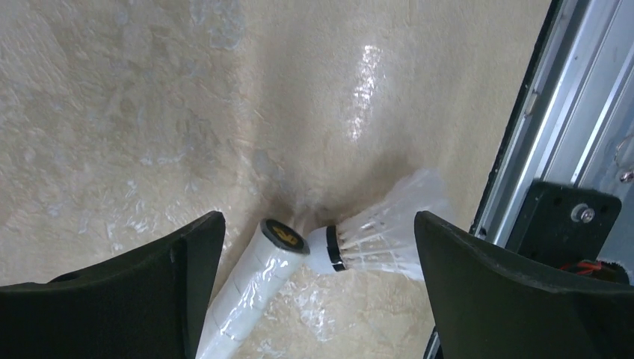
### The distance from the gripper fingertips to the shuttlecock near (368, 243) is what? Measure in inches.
1.2

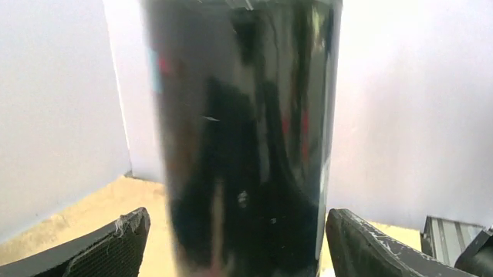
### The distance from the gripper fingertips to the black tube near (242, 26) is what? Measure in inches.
3.4

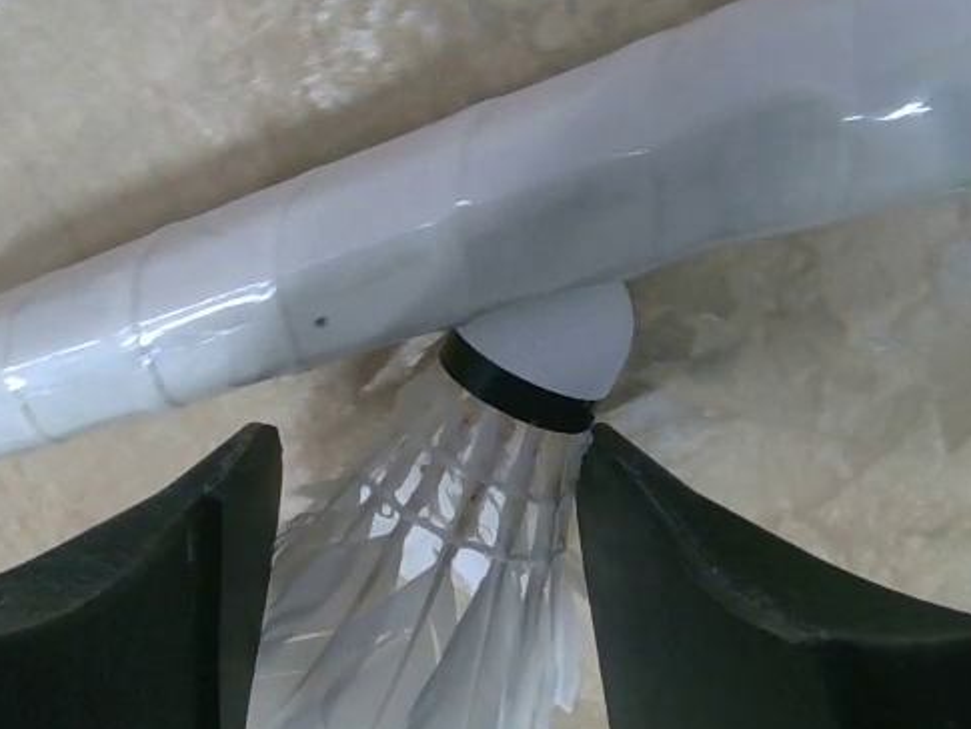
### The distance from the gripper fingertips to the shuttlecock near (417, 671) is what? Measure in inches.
1.5

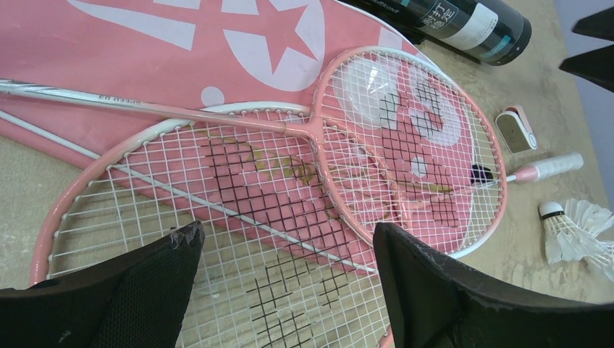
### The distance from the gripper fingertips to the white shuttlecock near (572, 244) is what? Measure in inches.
17.6

